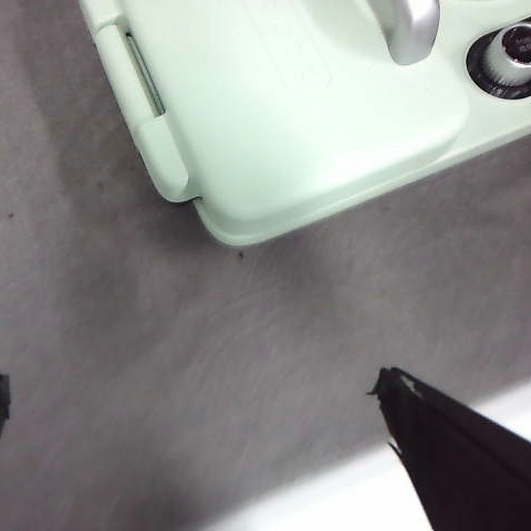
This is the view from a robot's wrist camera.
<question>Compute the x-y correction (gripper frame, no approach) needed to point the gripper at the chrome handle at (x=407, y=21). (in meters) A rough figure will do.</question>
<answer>Right by 0.11 meters and up by 0.10 meters.</answer>
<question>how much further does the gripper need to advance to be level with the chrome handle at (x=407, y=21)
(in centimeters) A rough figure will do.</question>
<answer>20 centimeters.</answer>
